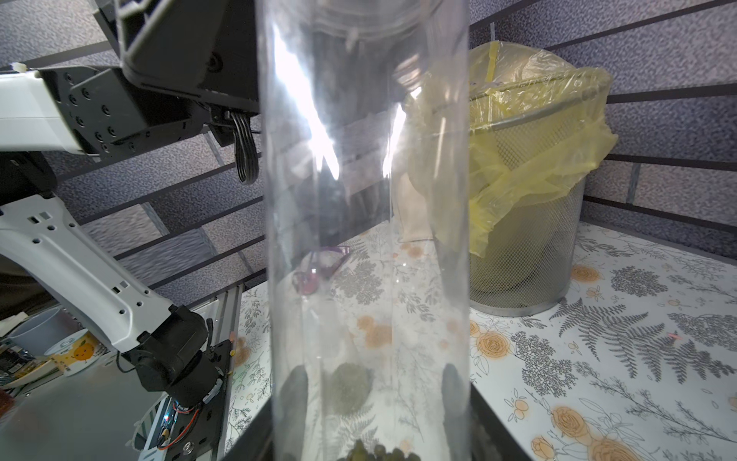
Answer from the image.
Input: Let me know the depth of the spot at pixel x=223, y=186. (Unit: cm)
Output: 61.5 centimeters
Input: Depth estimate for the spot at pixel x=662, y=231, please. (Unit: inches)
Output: 17.5 inches
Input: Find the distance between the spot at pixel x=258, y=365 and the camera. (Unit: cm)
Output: 45.1 centimeters
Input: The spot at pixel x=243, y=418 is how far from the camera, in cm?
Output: 37.5 centimeters
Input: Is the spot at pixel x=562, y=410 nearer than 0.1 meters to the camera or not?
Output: No
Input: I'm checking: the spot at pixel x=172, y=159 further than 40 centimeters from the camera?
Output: Yes
